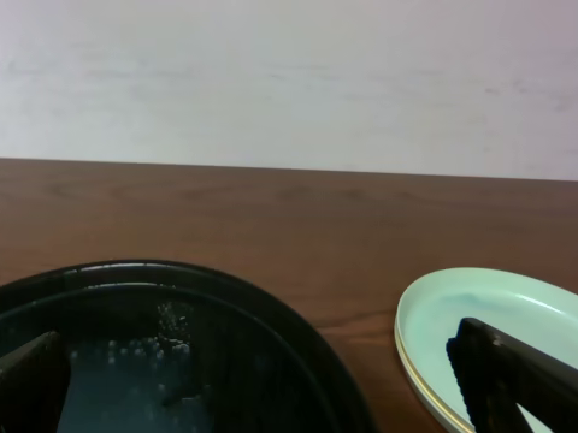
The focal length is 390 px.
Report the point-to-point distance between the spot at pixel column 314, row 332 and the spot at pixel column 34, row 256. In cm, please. 30.3 centimetres.
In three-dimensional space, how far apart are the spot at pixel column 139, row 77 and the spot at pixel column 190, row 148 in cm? 12.9 centimetres.
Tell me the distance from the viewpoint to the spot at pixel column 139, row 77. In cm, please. 54.8 centimetres.
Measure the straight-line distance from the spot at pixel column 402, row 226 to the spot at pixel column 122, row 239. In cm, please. 33.8 centimetres.
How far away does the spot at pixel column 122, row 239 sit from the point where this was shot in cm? 42.8 centimetres.
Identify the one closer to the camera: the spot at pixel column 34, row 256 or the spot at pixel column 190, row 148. The spot at pixel column 34, row 256.
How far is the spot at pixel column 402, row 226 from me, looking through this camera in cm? 50.2 centimetres.
